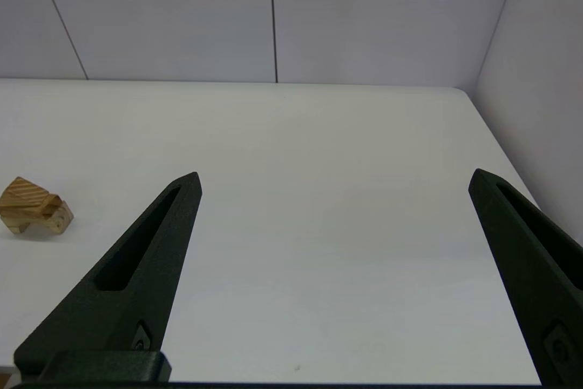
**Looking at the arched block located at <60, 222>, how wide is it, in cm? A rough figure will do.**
8

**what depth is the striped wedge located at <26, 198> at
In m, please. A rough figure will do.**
0.41

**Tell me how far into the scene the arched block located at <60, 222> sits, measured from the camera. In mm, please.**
427

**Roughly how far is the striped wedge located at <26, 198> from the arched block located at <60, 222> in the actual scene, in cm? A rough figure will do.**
4

